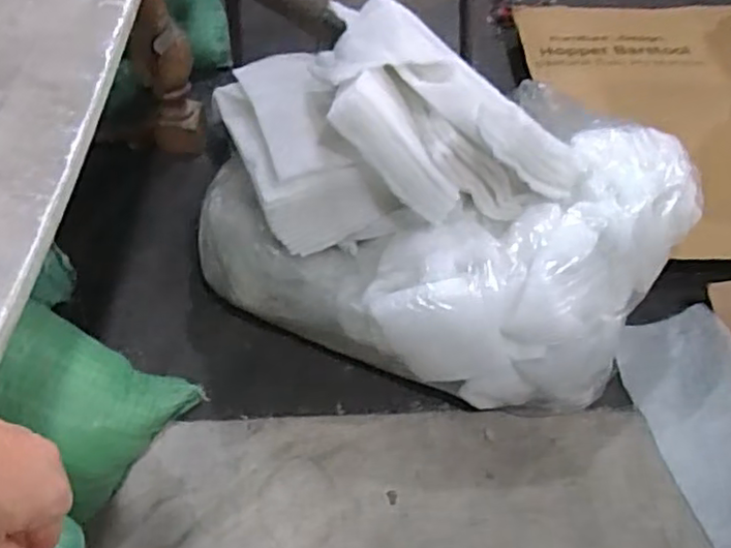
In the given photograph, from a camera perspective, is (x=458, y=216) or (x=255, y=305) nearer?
(x=458, y=216)

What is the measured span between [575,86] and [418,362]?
1.009m

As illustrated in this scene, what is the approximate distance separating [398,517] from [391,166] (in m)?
0.638

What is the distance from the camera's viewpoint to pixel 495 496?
1261 mm

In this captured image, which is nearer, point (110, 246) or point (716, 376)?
point (716, 376)

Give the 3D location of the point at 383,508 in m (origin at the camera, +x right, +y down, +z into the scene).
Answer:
(0.033, 0.438, 1.247)

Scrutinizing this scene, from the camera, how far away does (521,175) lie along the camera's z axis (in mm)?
1139

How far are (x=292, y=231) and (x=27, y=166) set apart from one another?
0.547 metres

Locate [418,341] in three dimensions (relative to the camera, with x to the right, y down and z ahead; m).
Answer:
(0.095, 0.123, 1.222)

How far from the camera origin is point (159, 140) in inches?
73.87

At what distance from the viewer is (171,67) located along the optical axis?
66.37 inches

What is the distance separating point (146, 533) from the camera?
1205 millimetres

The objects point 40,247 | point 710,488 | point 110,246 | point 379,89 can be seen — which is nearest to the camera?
point 40,247

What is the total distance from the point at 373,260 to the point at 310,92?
35.7cm

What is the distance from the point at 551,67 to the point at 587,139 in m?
0.703

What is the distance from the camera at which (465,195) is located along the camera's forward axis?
47.47 inches

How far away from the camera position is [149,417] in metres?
1.123

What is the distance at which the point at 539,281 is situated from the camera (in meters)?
1.163

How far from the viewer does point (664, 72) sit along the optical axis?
1.831m

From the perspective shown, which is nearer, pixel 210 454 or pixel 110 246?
pixel 210 454

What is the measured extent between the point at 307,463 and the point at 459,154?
650 millimetres

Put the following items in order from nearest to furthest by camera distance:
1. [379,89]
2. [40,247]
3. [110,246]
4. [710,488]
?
[40,247], [379,89], [710,488], [110,246]

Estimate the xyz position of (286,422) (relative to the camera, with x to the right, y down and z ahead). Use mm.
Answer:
(-160, 302, 1353)
